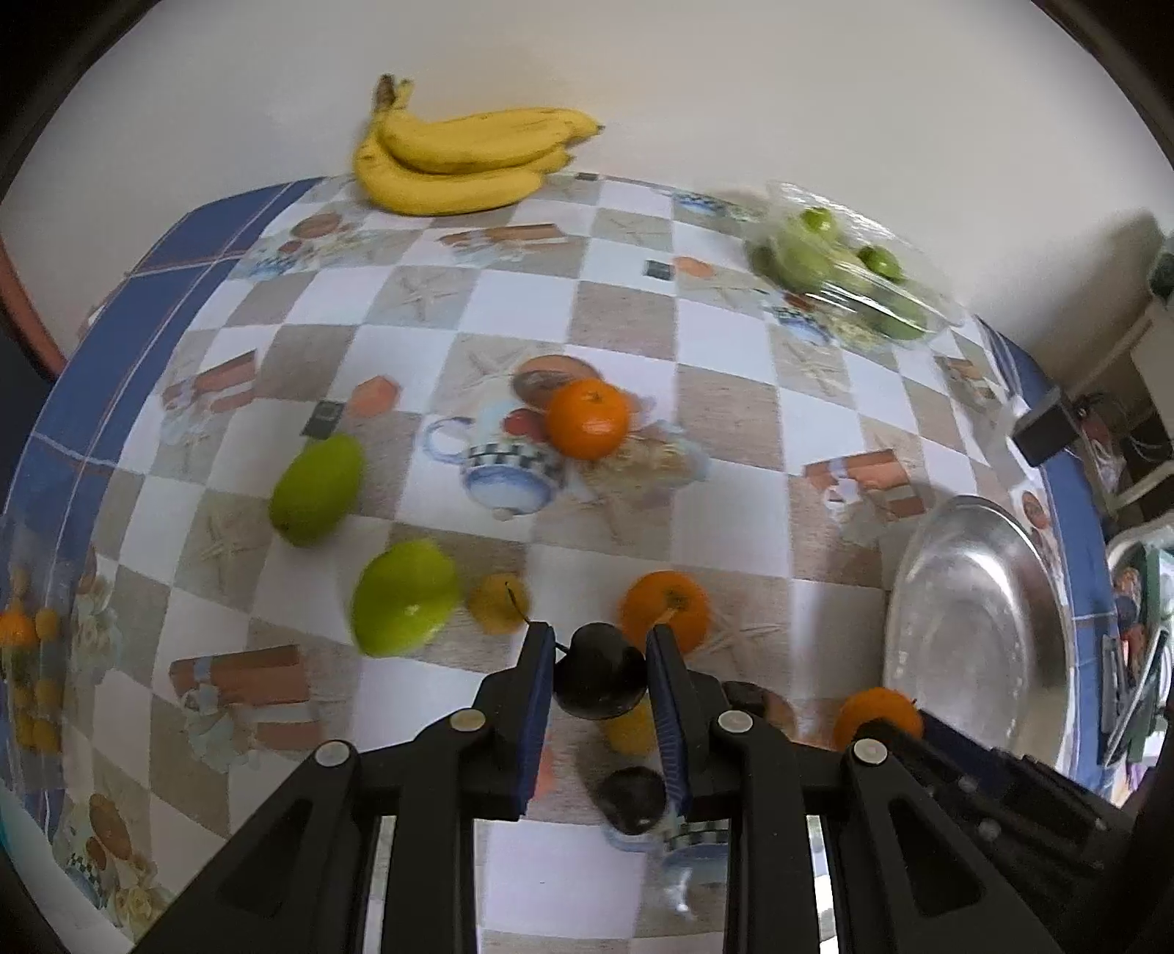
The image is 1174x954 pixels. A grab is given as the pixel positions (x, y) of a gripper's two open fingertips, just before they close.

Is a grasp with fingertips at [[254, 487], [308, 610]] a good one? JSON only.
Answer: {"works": false, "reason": "slips"}

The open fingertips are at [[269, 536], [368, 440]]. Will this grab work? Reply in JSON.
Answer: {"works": true}

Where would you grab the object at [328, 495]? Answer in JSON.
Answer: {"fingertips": [[282, 466], [377, 548]]}

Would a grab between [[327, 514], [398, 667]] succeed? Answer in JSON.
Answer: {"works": false, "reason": "slips"}

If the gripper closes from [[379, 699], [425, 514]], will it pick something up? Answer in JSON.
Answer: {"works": true}

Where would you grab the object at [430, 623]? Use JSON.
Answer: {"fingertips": [[338, 559], [500, 652]]}

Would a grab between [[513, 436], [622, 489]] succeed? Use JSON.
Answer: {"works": false, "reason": "slips"}

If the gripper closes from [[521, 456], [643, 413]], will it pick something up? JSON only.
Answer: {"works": true}

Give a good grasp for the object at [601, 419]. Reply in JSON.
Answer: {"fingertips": [[525, 421], [645, 445]]}

